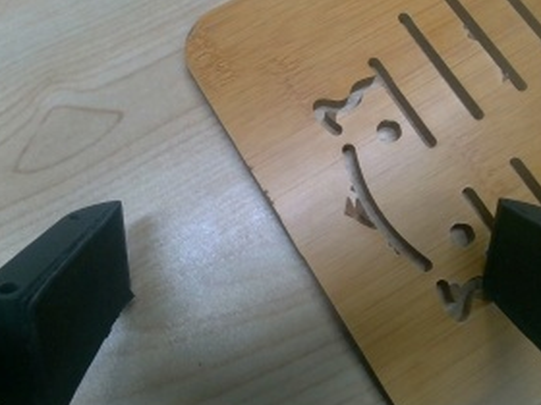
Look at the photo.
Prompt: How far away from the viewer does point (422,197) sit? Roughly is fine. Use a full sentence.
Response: The estimated depth of point (422,197) from the camera is 0.11 metres.

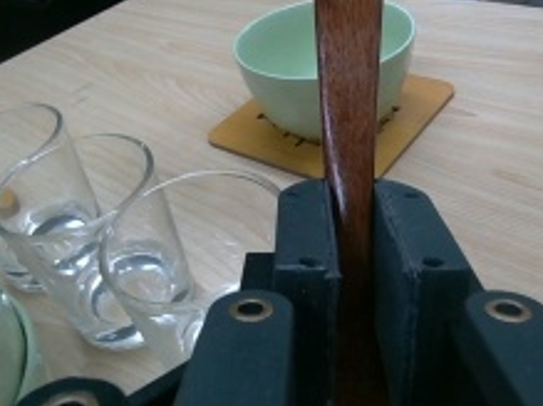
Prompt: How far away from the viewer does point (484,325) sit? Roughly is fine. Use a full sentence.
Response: The estimated depth of point (484,325) from the camera is 0.07 metres.

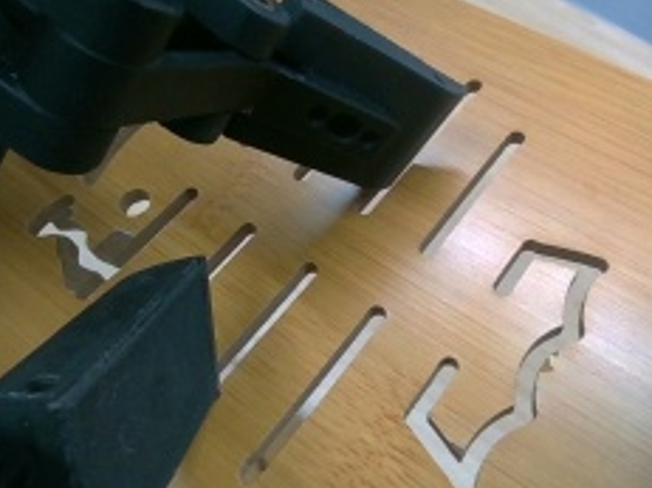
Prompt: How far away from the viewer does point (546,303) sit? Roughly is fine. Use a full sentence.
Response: The estimated depth of point (546,303) from the camera is 0.09 metres.

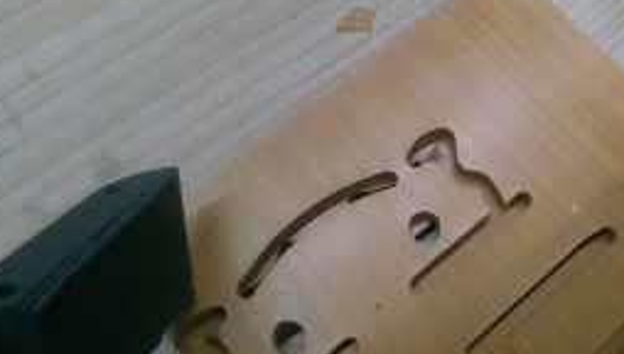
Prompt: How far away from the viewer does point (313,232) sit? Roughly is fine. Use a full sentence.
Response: The estimated depth of point (313,232) from the camera is 0.10 metres.

